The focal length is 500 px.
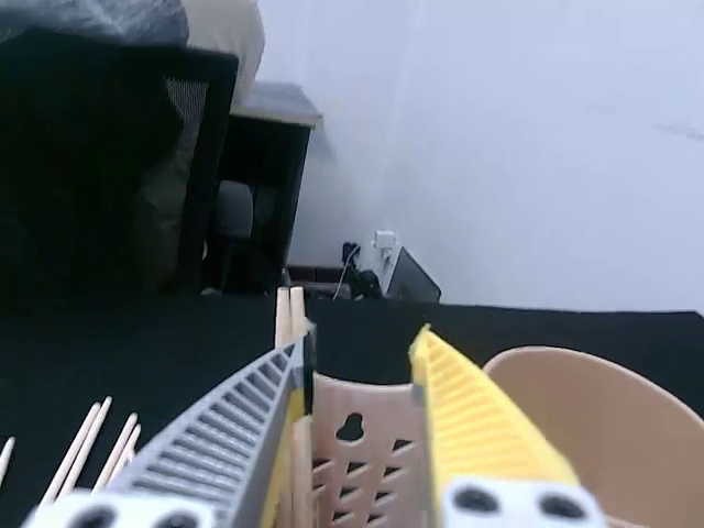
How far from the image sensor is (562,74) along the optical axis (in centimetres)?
97.6

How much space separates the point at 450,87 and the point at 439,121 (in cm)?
9.4

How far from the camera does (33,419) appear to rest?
336 millimetres

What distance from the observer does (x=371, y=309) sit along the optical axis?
1.772ft

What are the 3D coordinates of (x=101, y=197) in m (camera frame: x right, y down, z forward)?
(-0.290, -0.074, 0.612)

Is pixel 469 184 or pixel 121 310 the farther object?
pixel 469 184

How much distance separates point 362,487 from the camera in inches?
8.32

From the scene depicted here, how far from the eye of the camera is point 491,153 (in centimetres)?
117.7

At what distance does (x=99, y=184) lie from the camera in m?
0.601

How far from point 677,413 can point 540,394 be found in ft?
0.140

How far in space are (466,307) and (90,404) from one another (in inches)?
15.80

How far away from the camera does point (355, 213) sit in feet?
6.043

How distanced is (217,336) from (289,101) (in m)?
1.312

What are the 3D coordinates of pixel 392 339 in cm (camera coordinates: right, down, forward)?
(5.2, 8.2, 50.1)

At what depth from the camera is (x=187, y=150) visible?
0.655m

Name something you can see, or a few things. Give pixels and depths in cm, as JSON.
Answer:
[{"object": "perforated basket wall", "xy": [358, 463], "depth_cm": 20.9}, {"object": "dark chair", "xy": [111, 165], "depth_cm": 59.6}, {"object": "white wall", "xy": [495, 144], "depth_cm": 116.4}]

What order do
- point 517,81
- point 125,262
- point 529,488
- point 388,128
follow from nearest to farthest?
point 529,488, point 125,262, point 517,81, point 388,128

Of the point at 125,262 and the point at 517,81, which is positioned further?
the point at 517,81
